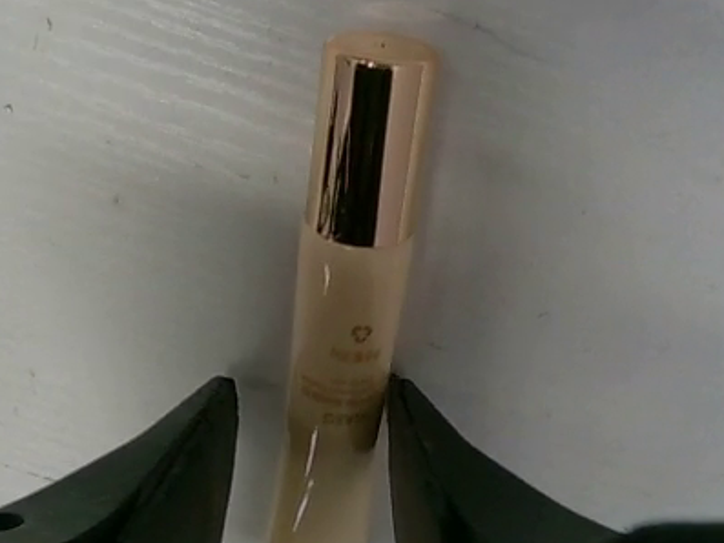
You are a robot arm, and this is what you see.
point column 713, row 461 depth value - 15 cm
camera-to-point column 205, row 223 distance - 13 cm
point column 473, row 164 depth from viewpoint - 12 cm
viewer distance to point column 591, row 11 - 11 cm
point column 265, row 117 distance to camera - 12 cm
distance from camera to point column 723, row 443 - 15 cm
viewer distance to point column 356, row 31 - 11 cm
